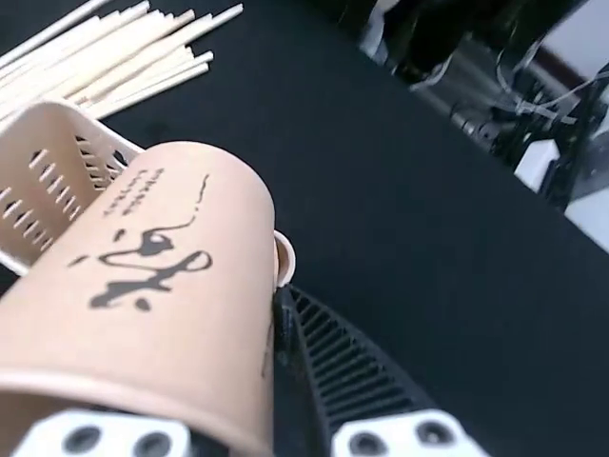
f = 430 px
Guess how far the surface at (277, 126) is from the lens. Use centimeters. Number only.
41.3

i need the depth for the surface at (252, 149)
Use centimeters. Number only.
39.8

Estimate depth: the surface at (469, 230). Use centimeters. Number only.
43.5

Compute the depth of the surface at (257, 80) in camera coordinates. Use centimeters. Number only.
42.3

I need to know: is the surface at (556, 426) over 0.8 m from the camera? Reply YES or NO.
NO

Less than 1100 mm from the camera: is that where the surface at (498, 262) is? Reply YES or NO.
YES

